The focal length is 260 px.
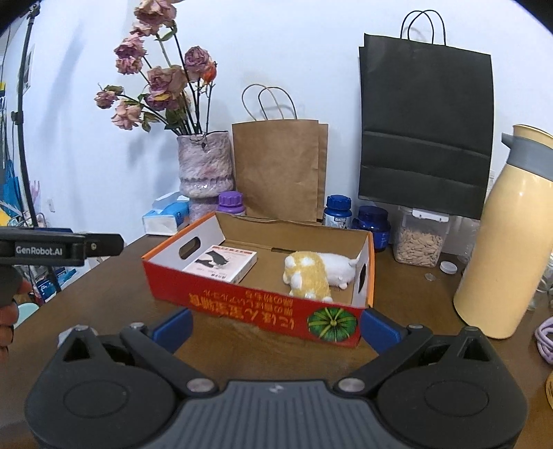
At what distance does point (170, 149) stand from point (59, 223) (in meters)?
1.082

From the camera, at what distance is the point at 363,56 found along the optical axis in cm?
35.4

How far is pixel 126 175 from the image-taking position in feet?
2.541

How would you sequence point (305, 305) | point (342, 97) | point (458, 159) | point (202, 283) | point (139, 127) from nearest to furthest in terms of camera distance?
point (305, 305) → point (202, 283) → point (458, 159) → point (342, 97) → point (139, 127)

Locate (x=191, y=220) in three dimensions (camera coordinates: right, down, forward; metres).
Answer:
(-0.213, -0.071, 0.613)

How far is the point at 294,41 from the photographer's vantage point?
0.441 m

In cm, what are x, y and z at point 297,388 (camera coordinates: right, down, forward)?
(0.5, 3.3, 5.5)

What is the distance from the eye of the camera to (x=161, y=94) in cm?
38.9

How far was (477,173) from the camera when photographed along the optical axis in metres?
0.343

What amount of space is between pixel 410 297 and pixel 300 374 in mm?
240

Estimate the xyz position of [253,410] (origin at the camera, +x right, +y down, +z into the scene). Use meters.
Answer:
(-0.005, 0.035, 0.047)

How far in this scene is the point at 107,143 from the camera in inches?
29.32

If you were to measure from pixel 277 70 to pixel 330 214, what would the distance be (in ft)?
1.183

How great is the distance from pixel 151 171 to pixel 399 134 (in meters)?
0.712

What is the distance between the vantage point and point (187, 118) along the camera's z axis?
47.1 centimetres

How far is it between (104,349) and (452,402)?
0.098 m

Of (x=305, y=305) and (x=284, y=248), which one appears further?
(x=284, y=248)

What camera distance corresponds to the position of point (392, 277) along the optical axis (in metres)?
0.442

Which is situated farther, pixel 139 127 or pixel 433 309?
pixel 139 127

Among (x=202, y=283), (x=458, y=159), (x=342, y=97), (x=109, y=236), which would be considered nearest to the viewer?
(x=109, y=236)

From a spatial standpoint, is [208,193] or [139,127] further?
[139,127]

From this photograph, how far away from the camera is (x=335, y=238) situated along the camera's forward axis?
1.563ft

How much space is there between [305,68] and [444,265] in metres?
0.525
